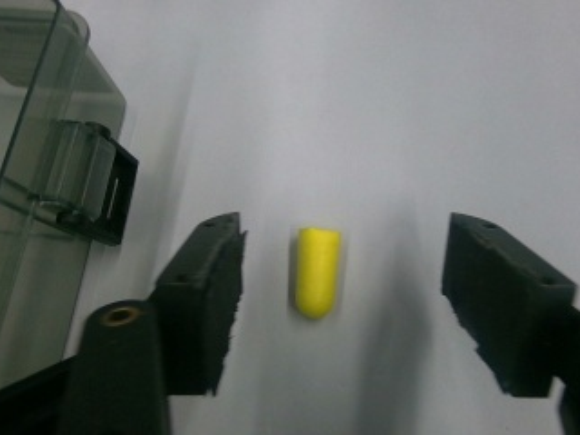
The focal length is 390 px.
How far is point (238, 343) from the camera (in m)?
0.109
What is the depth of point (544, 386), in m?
0.067
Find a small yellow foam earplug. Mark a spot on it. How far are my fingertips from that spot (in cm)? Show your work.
Where the fingertips would meet: pixel (345, 240), depth ≈ 11.2 cm
Small yellow foam earplug: pixel (319, 243), depth ≈ 10.6 cm
Ahead = object depth − fingertip depth = 10.6 − 11.2 = -0.6 cm
Right of the fingertips ≈ -0.8 cm
Down from the fingertips ≈ 0.1 cm
Distance = √(ahead² + right² + down²) = √((-0.6)² + (-0.8)² + 0.1²) = 1.0 cm
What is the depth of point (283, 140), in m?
0.129
